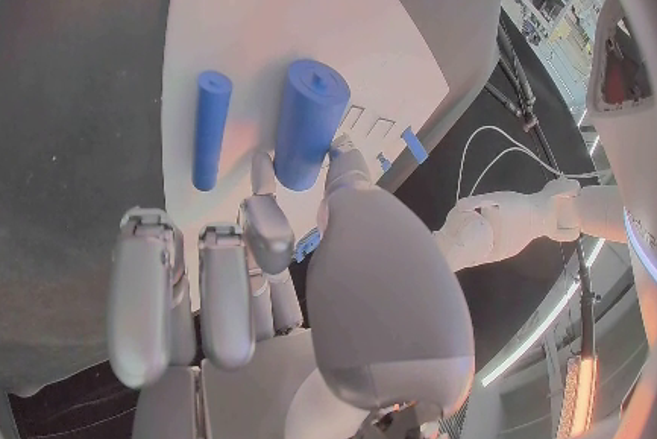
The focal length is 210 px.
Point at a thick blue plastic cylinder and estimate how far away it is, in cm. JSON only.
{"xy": [214, 90], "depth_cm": 6.8}
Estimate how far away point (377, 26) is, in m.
0.104
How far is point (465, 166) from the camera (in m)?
0.587
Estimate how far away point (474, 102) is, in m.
0.526
